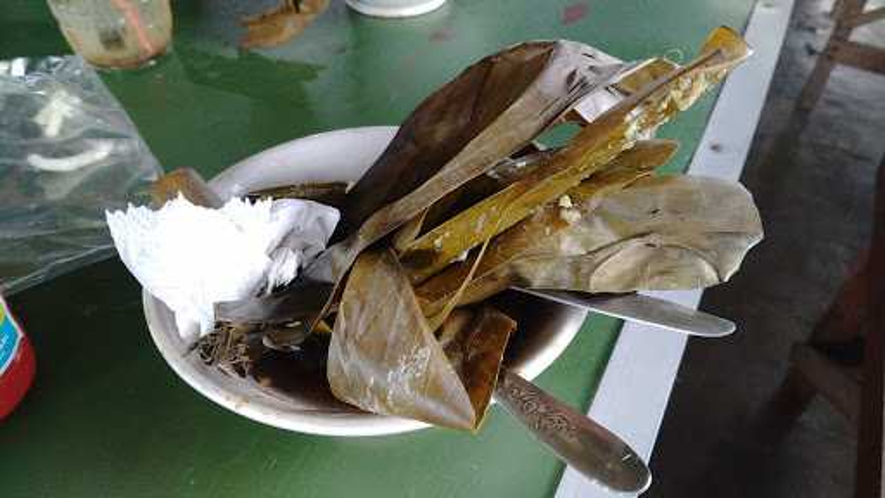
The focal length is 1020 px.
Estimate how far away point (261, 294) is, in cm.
41.9
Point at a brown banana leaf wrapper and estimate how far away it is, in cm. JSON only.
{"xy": [495, 137], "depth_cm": 40.0}
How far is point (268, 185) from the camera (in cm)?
49.2
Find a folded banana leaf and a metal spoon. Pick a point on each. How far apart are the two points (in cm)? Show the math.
Folded banana leaf: at (578, 156), depth ~ 39.4 cm
Metal spoon: at (573, 436), depth ~ 38.6 cm
Offset in the image plane ~ 10.6 cm
Depth offset = 39.4 - 38.6 = 0.8 cm
Distance = sqrt(offset in the image plane**2 + depth offset**2) = sqrt(10.6**2 + 0.8**2) = 10.6 cm
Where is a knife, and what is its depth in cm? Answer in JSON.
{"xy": [642, 312], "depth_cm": 40.6}
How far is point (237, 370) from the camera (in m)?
0.404
